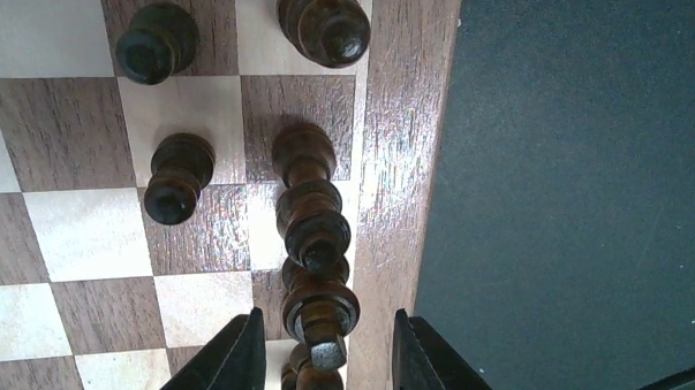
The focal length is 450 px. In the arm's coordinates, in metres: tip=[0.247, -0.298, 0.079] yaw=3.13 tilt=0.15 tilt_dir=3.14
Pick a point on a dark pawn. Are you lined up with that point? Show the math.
Dark pawn: at (324, 21)
Going straight down, the gripper lands at: (331, 338)
Error right in the picture: about -0.001 m
Error up in the picture: about 0.063 m
Picture right, in the arm's axes = (cos(yaw), sin(yaw)) = (cos(3.13), sin(3.13)) = (-1.000, 0.012)
Picture up, in the arm's axes = (-sin(yaw), cos(yaw)) = (-0.012, -1.000)
Move = error right * picture right + error up * picture up = -0.001 * (-1.000, 0.012) + 0.063 * (-0.012, -1.000) = (0.000, -0.063) m
New position = tip + move = (0.247, -0.298) + (0.000, -0.063) = (0.247, -0.361) m
Length of the move = sqrt(0.000^2 + (-0.063)^2) = 0.063 m
Lined up (within 0.02 m)? 0.063 >= 0.02, so no
